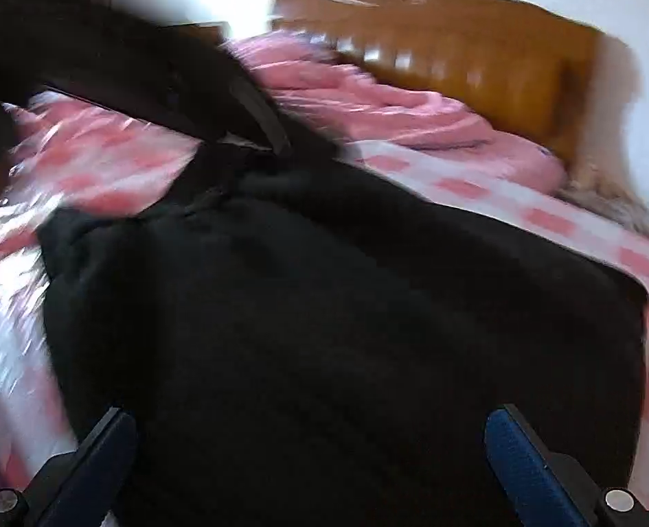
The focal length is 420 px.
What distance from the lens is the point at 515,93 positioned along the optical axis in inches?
57.42

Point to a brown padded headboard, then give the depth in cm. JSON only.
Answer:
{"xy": [469, 53], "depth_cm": 154.4}

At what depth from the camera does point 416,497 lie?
0.402ft

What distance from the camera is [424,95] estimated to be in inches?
58.03

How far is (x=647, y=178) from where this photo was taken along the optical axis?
134.1 centimetres

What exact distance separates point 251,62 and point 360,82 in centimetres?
45.7

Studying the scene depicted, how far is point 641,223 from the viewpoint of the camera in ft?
3.963

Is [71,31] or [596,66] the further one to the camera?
[596,66]

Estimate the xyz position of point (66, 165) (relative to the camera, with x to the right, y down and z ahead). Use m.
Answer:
(-0.355, -0.143, 0.500)

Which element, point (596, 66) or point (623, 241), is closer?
point (623, 241)

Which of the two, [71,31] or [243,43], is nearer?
[71,31]

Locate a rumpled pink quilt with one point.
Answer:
(378,106)

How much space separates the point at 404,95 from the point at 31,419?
60.54 inches

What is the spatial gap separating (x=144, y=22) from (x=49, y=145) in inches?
28.70

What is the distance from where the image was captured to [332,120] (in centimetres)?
103.2

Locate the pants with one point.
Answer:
(345,353)

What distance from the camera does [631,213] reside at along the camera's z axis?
1.286 meters

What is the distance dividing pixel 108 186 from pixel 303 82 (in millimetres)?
1160

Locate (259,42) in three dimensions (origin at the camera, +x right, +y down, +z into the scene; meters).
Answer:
(-0.280, -0.994, 1.709)

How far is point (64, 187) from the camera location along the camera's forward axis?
445 mm
